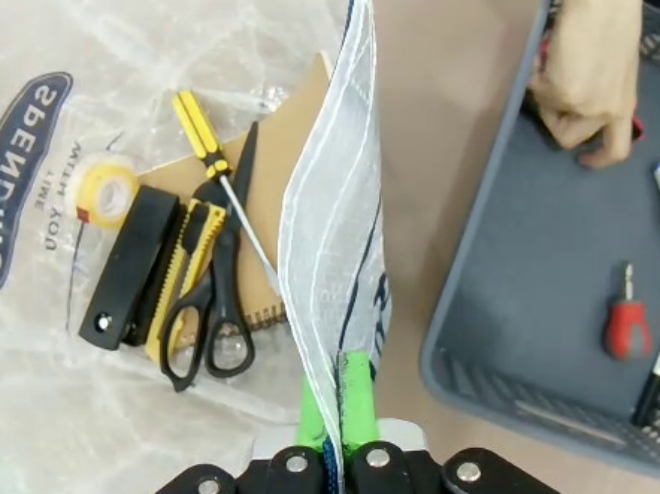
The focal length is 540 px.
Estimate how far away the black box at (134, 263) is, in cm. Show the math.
Actual size ≈ 10.9 cm
Opposite edges: (106, 348), (159, 189)
Size in pixels = sqrt((159 - 106)^2 + (348 - 189)^2) = 168 px
Depth = focal length * actual size / size in pixels = 540 * 10.9 / 168 = 35.0 cm
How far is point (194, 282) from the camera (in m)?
0.34
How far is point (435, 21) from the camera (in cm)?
41.7
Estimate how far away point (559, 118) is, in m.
0.33
